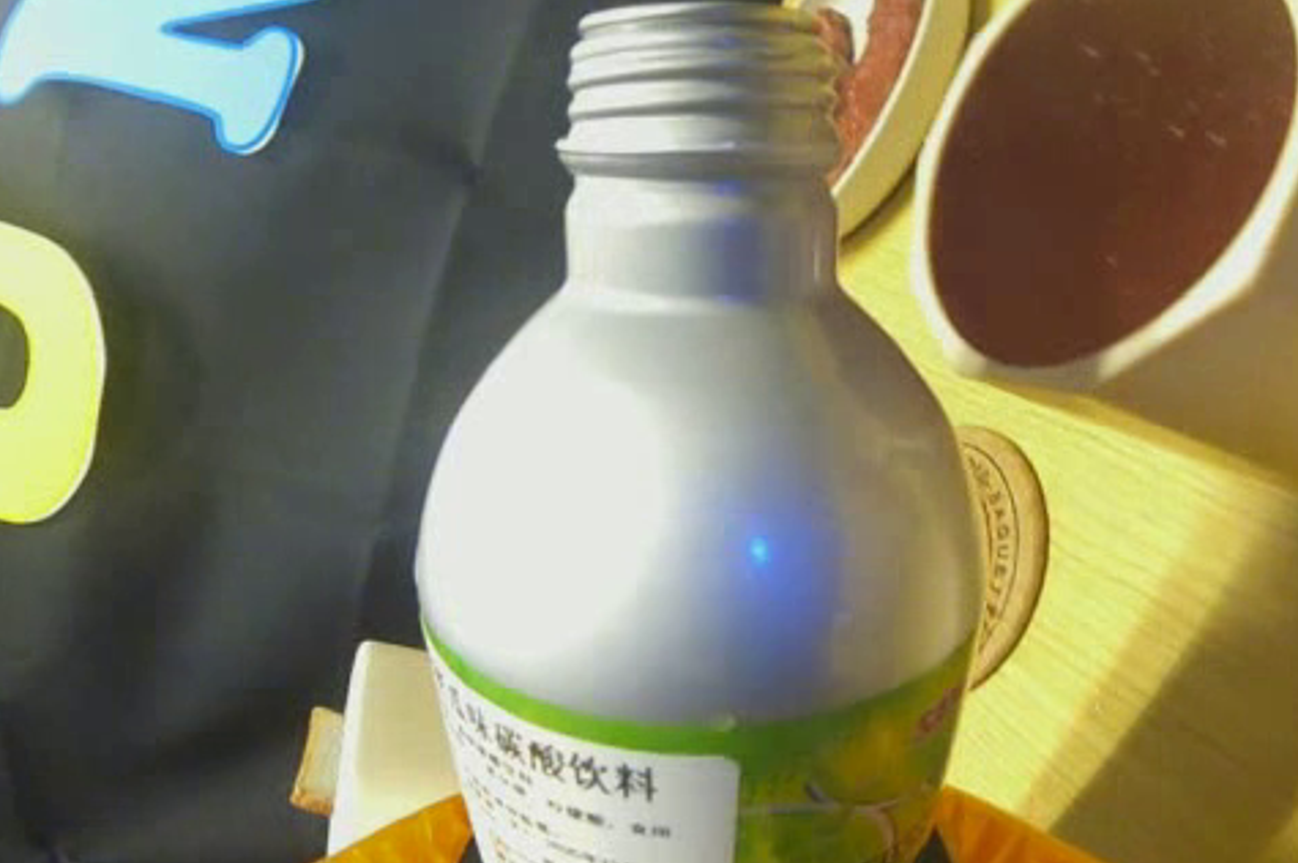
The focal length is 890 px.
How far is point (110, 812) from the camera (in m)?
0.676
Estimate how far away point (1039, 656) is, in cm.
23.2
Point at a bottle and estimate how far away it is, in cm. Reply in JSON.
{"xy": [698, 572], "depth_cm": 7.5}
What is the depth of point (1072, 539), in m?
0.232
